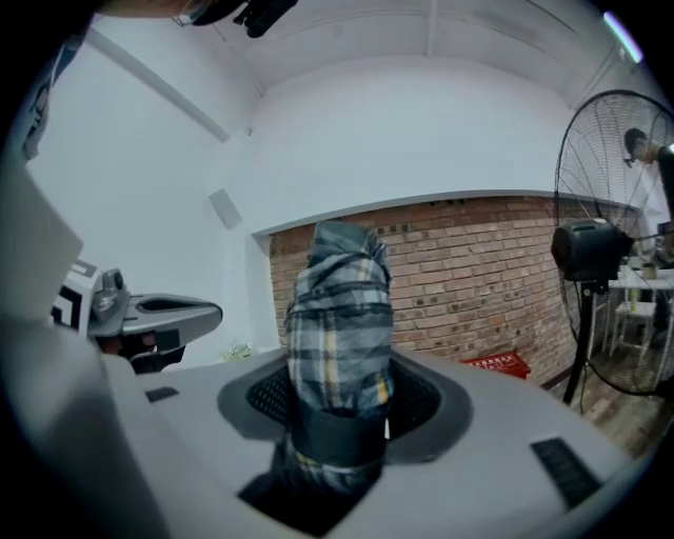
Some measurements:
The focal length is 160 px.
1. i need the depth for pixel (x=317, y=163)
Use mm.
821 millimeters
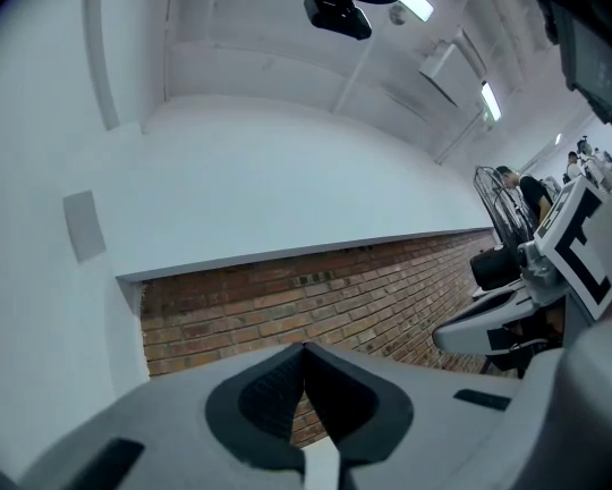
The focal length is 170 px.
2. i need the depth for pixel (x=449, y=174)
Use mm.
2745 millimeters
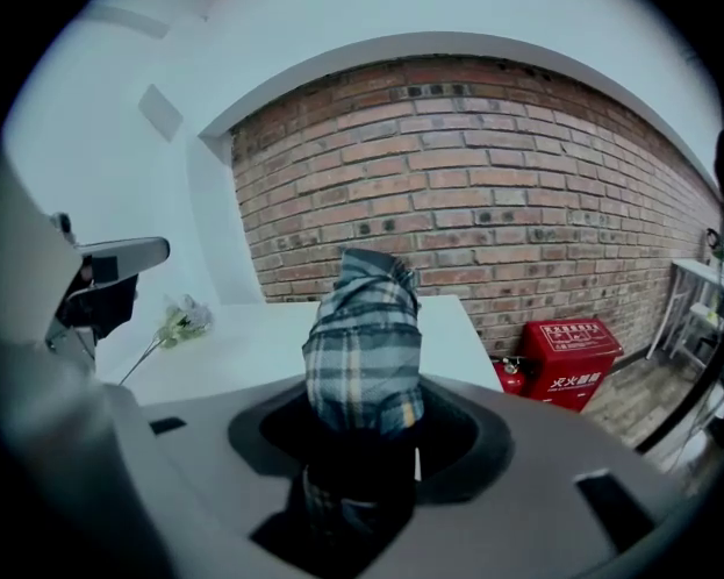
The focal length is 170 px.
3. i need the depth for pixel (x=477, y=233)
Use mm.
455 millimeters
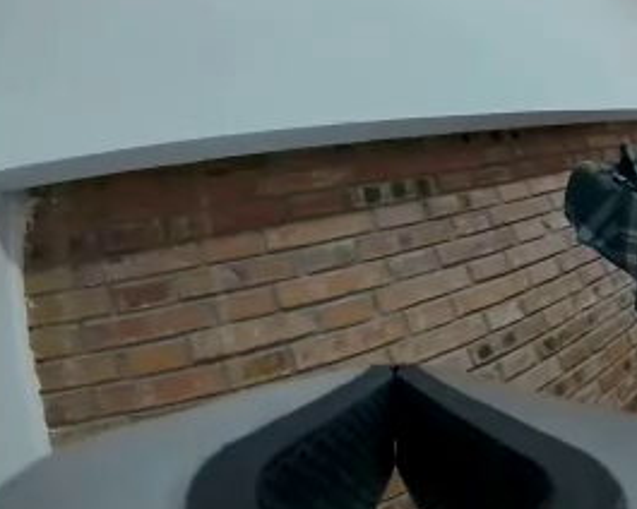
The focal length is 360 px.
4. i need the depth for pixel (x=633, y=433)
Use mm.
58 millimeters
